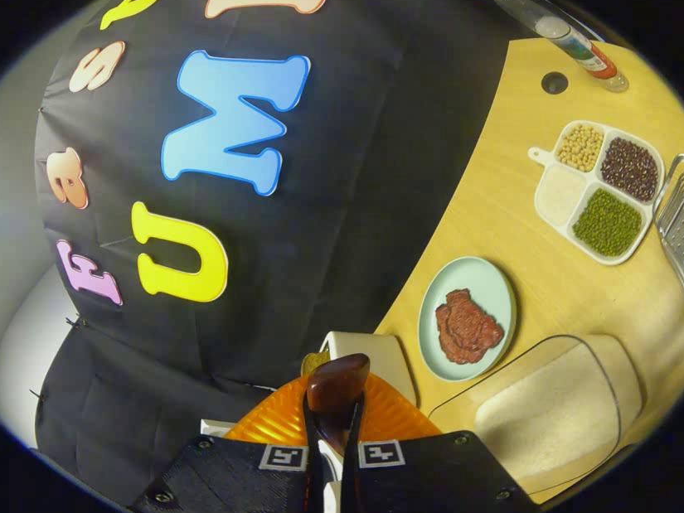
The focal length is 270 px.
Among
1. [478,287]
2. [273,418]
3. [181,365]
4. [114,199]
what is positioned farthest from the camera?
[181,365]

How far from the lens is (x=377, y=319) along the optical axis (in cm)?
77.2

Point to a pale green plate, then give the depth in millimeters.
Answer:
(489, 286), 364 millimeters

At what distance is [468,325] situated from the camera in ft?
1.267

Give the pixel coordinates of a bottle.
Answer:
(568,37)

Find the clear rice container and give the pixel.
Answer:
[555, 410]

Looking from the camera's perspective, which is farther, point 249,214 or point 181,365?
point 181,365

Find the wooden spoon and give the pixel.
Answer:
(336, 385)

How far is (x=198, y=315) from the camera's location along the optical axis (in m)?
0.725

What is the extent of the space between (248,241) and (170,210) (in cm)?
23.4

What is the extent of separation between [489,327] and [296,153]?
1.710 feet

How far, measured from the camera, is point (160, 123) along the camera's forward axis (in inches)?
17.96

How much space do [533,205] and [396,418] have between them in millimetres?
369

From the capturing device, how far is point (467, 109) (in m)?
0.459

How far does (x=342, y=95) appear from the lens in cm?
45.7

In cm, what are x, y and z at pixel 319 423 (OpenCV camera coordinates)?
(-0.9, 8.2, 9.4)

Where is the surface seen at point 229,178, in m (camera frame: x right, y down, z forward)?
(-0.255, -0.203, 0.547)

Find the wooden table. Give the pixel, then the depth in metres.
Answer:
[544, 286], 0.271 metres

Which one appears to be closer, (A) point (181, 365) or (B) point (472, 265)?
(B) point (472, 265)

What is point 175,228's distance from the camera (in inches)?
23.23

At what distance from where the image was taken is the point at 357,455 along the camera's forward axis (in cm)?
6.1

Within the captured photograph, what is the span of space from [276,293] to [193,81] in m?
0.663
